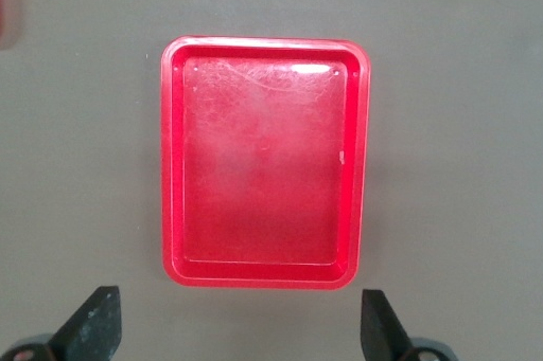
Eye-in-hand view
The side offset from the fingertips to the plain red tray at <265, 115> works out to 6 millimetres to the right.
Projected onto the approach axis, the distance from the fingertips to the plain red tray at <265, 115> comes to 403 millimetres.
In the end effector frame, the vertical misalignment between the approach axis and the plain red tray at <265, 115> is 58 millimetres up.
